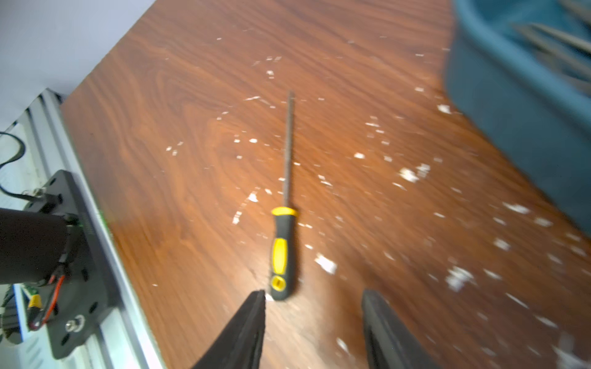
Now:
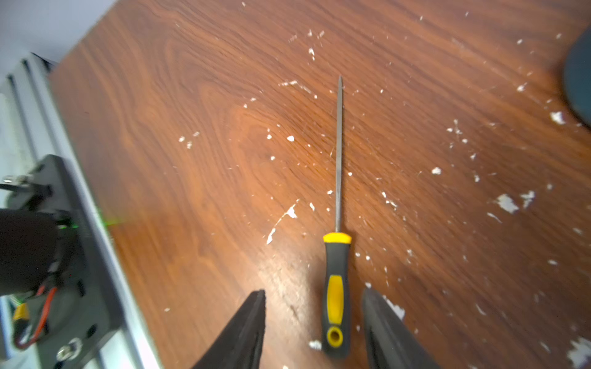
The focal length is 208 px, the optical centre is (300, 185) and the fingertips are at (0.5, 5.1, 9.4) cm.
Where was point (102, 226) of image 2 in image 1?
[103, 224]
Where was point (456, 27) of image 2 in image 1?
[375, 47]
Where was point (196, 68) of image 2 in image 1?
[181, 91]
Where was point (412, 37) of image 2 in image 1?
[343, 57]
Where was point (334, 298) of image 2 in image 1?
[278, 255]
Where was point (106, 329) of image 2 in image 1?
[105, 306]
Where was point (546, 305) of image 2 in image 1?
[432, 246]
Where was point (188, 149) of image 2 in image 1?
[173, 156]
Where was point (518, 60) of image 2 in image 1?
[417, 68]
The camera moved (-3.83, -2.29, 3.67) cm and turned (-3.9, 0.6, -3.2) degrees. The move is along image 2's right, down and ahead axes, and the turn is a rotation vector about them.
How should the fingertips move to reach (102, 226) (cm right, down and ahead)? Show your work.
In image 1: (103, 224)
Lens distortion: small
With the camera's turn undone = (103, 224) rotated by (3.9, -0.6, 3.2) degrees = (99, 199)
Shift in y = 199 - 226 = -27 px
Pixels from centre = 199 - 185 = 14 px
Depth = (focal length × move down - pixels from centre × move ahead) / shift = (208 × (-2.29) - 14 × 3.67) / (-27) = (-476.32 - 51.38) / (-27) = -527.7 / (-27) = 19.5 cm
Right of the camera ≈ -18.7 cm
Down from the camera ≈ 3.6 cm
Offset = (right, down, depth) - fingertips = (-18.7, 3.6, 19.5) - (0.5, 5.1, 9.4) = (-19.2, -1.5, 10.1) cm
Between the fingers? no
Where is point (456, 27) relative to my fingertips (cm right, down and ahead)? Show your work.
In image 1: (375, 47)
Lens distortion: small
With the camera's turn undone = (375, 47) rotated by (3.9, -0.6, 3.2) degrees = (384, 31)
Shift in x = 384 - 456 = -72 px
Pixels from centre = 384 - 300 = 84 px
Depth = (focal length × move right - pixels from centre × move ahead) / shift = (208 × (-3.83) - 84 × 3.67) / (-72) = (-796.64 - 308.28) / (-72) = -1104.92 / (-72) = 15.3 cm
Right of the camera ≈ 11.5 cm
Down from the camera ≈ -10.9 cm
Offset = (right, down, depth) - fingertips = (11.5, -10.9, 15.3) - (0.5, 5.1, 9.4) = (11.0, -16.0, 5.9) cm
Between the fingers? no
